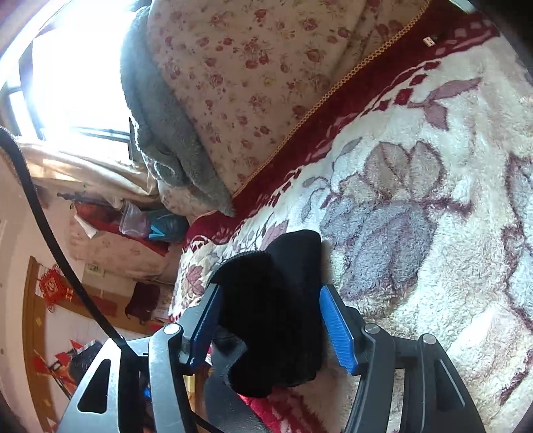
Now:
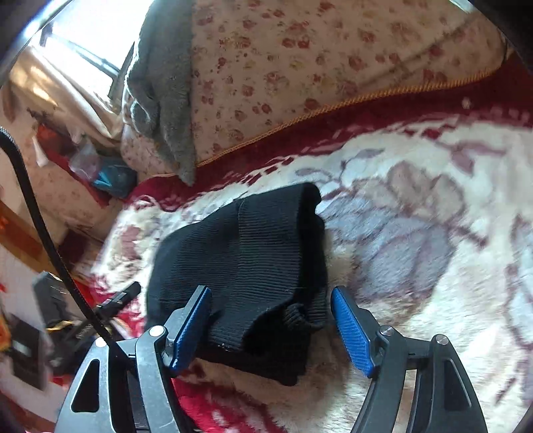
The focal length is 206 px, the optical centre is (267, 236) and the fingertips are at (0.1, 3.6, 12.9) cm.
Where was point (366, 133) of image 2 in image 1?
[349, 121]
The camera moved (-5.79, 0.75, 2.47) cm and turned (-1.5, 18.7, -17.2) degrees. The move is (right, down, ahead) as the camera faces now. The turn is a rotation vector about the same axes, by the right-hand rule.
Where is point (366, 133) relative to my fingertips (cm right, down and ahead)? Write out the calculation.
In image 1: (349, 121)
Lens distortion: significant, but it mostly cancels in the depth
With the camera's turn undone = (349, 121) rotated by (1.5, -18.7, 17.2) degrees = (307, 143)
Shift in x = 307 − 366 = -59 px
Pixels from centre = 307 − 267 = 40 px
Depth = (focal length × move right − pixels from centre × move ahead) ÷ shift = (206 × (-5.79) − 40 × 2.47) ÷ (-59) = (-1192.74 − 98.8) ÷ (-59) = -1291.54 ÷ (-59) = 21.9 cm
Right of the camera ≈ 12.9 cm
Down from the camera ≈ -13.3 cm
From the fingertips = (right, down, depth) − fingertips = (12.9, -13.3, 21.9) − (0.1, 3.6, 12.9) = (12.8, -16.9, 9.0) cm
Is that point where the fingertips would close? no
